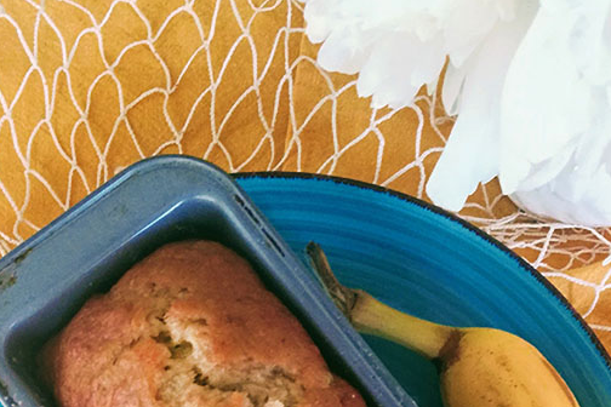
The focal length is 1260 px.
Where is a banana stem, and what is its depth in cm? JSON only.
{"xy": [382, 314], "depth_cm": 36.9}
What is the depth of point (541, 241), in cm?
41.2
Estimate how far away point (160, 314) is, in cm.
33.4
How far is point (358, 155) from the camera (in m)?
0.419
